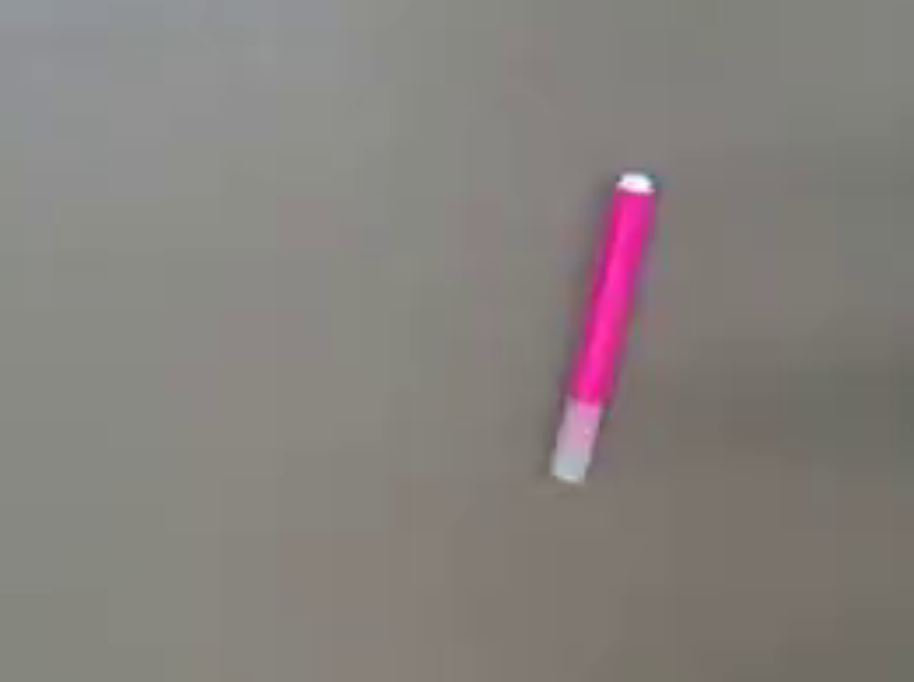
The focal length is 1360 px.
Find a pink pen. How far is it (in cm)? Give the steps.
Pixel: (597, 368)
Opposite edges: (570, 480), (640, 176)
Size in pixels = √((640 - 570)² + (480 - 176)²) = 312 px
True size ≈ 13.2 cm
Depth = focal length × true size / size in pixels = 1360 × 13.2 / 312 = 57.5 cm
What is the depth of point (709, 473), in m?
0.583
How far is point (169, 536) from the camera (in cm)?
60.5
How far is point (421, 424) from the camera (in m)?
0.587
